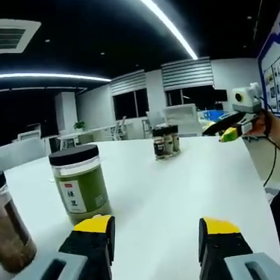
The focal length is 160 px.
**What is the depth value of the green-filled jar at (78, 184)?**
about 0.206 meters

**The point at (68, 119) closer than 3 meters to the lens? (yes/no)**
no

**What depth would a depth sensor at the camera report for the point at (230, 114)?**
about 0.376 meters

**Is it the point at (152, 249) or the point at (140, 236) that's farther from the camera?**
the point at (140, 236)

